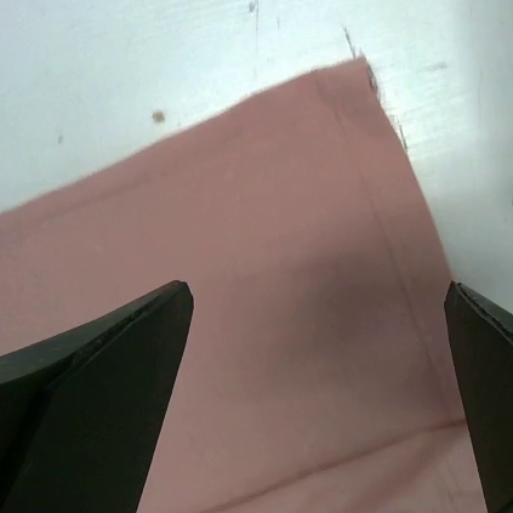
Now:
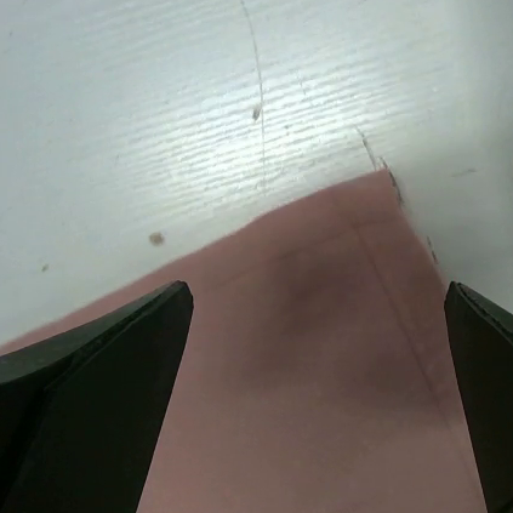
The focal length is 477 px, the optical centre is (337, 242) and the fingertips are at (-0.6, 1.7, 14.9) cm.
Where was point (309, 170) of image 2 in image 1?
[296, 56]
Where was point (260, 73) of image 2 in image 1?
out of view
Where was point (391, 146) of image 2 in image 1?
[369, 38]
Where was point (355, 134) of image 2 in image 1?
[338, 25]
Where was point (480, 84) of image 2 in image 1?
out of view
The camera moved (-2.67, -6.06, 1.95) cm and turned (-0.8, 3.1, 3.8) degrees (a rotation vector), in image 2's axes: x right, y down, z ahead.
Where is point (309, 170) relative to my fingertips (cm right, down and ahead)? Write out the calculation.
In image 1: (296, 56)
Lens distortion: small
Corrected for the turn = (296, 56) rotated by (0.8, -3.1, -3.8) degrees = (257, 51)
Parallax in y = 51 − 170 = -119 px
Pixels from centre = 51 − 242 = -191 px
Depth = (focal length × move down − pixels from centre × move ahead) / parallax = (477 × (-6.06) − (-191) × 1.95) / (-119) = (-2890.62 − (-372.45)) / (-119) = -2518.17 / (-119) = 21.2 cm
Right of the camera = (x − centre x) × depth / focal length = (309 − 337) × 21.2 / 477 = -1.2 cm
Down from the camera = (y − centre y) × depth / focal length = (170 − 242) × 21.2 / 477 = -3.2 cm
From the fingertips = (right, down, depth) − fingertips = (-1.2, -3.2, 21.2) − (-0.6, 1.7, 14.9) = (-0.6, -4.9, 6.3) cm
Between the fingers? no
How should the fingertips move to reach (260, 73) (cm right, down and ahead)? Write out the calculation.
In image 1: out of view, so can't triangulate
Estimated depth ≈ 20.6 cm
Right of the camera = (x − centre x) × depth / focal length = (260 − 337) × 20.6 / 477 = -3.3 cm
Down from the camera = (y − centre y) × depth / focal length = (73 − 242) × 20.6 / 477 = -7.3 cm
From the fingertips = (right, down, depth) − fingertips = (-3.3, -7.3, 20.6) − (-0.6, 1.7, 14.9) = (-2.7, -9.0, 5.7) cm
Between the fingers? no
